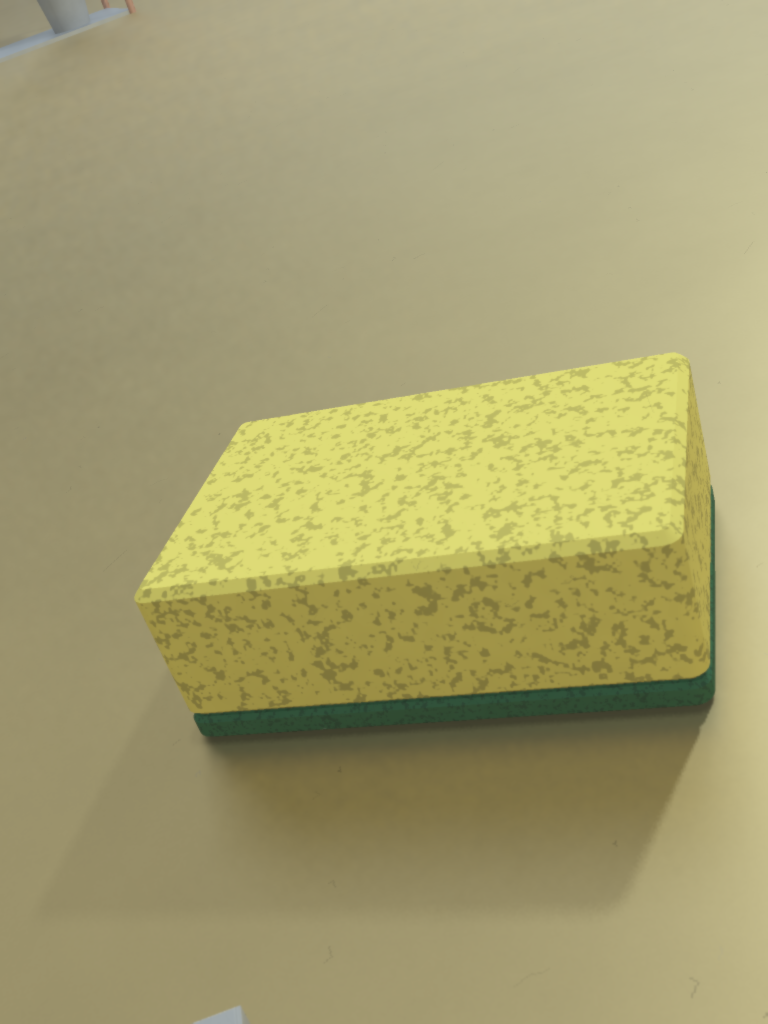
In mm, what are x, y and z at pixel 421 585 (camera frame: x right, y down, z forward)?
(7, 14, 227)

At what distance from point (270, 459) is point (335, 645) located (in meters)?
0.058

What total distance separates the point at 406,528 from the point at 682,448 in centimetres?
5.6

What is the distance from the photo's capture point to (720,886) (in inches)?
7.65

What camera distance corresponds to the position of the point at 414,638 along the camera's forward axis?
0.235 meters

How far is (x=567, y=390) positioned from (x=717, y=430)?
0.065 meters

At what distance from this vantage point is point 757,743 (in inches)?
8.56

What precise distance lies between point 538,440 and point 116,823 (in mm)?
119

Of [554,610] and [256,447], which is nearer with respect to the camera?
[554,610]

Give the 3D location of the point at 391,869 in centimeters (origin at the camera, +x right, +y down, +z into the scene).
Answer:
(0.1, 6.5, 21.8)

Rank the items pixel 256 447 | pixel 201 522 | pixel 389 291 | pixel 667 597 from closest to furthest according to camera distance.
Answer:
pixel 667 597 < pixel 201 522 < pixel 256 447 < pixel 389 291

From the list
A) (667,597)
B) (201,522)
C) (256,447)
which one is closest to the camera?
(667,597)

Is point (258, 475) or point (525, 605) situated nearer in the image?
point (525, 605)

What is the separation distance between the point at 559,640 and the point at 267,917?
74 millimetres

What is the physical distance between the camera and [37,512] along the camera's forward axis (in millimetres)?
392

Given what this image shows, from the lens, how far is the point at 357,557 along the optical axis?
0.233 m

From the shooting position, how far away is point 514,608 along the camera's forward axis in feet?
0.739

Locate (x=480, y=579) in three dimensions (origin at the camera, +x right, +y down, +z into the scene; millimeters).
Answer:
(18, 13, 223)

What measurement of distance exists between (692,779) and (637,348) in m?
0.180

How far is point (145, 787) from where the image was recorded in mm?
258

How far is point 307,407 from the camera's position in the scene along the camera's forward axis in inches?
15.71

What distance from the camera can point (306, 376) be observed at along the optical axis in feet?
1.382

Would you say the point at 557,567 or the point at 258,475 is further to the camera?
the point at 258,475
